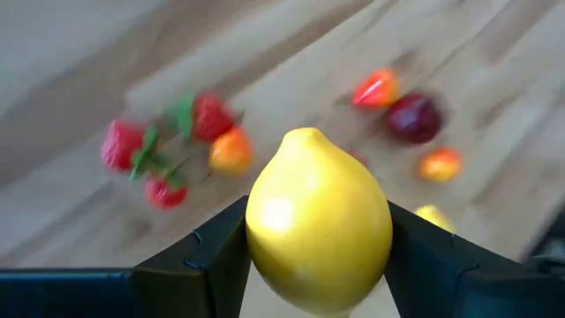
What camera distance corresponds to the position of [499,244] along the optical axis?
11.93 inches

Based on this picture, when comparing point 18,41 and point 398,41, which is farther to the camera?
point 398,41

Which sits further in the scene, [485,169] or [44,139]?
[485,169]

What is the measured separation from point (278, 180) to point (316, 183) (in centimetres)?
1.0

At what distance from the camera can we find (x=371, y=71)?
265 millimetres

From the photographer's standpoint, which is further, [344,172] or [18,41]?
[18,41]

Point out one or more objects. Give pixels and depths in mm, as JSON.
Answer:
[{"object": "orange fruit", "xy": [231, 151], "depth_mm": 190}, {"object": "yellow lemon", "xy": [319, 219], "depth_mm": 69}]

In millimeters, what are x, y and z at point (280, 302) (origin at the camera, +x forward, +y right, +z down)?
(221, -3, 110)

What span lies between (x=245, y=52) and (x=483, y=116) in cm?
26.4

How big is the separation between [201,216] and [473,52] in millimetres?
330

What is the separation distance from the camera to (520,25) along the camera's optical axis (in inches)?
13.45

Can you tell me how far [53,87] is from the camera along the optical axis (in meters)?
0.18

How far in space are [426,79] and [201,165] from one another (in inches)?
9.24

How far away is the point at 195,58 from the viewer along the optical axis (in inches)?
8.44

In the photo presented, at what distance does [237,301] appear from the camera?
3.20 inches

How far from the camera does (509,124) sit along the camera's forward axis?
323mm

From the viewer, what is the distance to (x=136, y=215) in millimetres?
194

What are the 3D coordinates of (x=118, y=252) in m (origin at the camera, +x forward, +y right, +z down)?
(0.189, -0.110, 0.061)
